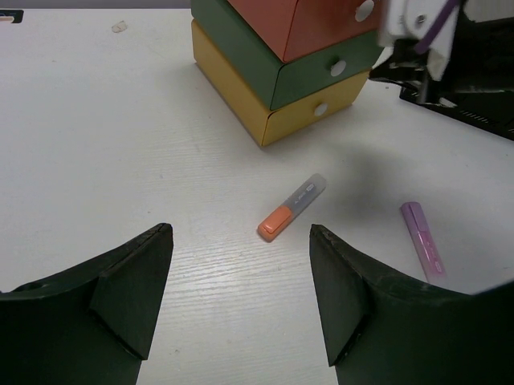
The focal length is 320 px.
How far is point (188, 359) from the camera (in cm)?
32.2
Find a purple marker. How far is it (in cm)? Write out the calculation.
Pixel: (414, 218)
Endpoints: (415, 249), (434, 242)
Span in pixels = √((434 − 415)² + (249 − 242)²) = 20 px
Physical span ≈ 2.5 cm
Depth = focal length × physical span / span in pixels = 320 × 2.5 / 20 = 40.0 cm
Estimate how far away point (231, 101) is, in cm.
46.3
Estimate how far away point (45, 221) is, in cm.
37.0
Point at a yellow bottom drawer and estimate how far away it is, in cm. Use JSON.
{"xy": [268, 126], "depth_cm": 40.9}
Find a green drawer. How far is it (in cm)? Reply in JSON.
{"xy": [279, 83], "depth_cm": 34.2}
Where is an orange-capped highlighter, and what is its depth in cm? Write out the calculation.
Pixel: (271, 226)
Endpoints: (286, 200), (299, 214)
Span in pixels = √((299 − 286)² + (214 − 200)²) = 19 px
Physical span ≈ 2.4 cm
Depth = focal length × physical span / span in pixels = 320 × 2.4 / 19 = 40.4 cm
